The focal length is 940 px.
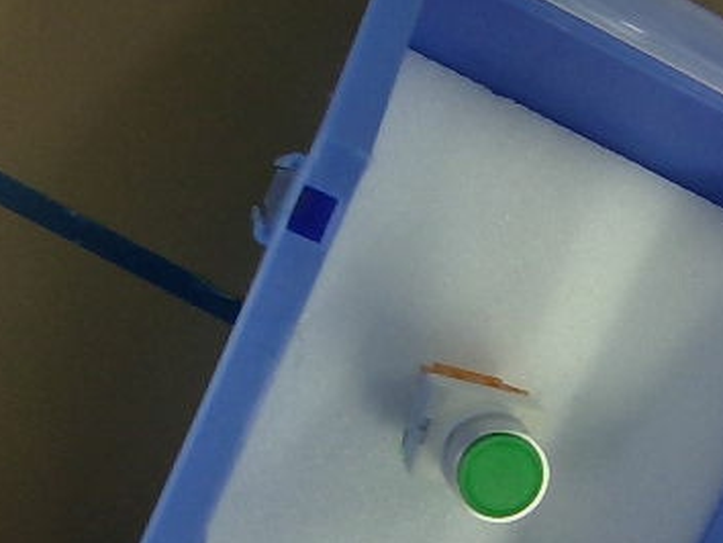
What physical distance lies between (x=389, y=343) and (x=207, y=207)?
0.079 m

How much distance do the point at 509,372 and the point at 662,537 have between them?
0.290 ft

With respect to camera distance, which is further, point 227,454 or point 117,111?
point 117,111

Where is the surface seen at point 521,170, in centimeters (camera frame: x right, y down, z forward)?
(5.6, -3.5, 32.9)

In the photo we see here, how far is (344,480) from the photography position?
335mm

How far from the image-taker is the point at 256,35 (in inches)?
12.70

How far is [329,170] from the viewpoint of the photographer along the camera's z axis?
209 millimetres

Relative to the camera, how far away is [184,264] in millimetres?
330

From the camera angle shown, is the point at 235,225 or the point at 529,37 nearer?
the point at 529,37

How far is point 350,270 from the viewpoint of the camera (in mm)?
327

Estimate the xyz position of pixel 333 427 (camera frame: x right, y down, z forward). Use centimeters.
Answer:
(-1.0, 5.5, 33.2)

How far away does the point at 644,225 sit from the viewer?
0.336m

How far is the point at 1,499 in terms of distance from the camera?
333mm

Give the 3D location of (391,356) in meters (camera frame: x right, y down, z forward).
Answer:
(0.010, 0.030, 0.331)

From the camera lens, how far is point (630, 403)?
1.126 feet

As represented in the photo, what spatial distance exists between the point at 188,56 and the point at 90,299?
9.0cm

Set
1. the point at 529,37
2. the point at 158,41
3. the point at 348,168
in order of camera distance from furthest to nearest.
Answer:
the point at 158,41
the point at 529,37
the point at 348,168

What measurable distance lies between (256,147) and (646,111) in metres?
0.131

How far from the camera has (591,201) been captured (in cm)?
33.3

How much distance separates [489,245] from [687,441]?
0.106 meters

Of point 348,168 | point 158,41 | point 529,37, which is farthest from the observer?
point 158,41

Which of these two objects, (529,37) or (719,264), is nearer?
(529,37)

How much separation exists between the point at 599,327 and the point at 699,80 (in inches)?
3.88
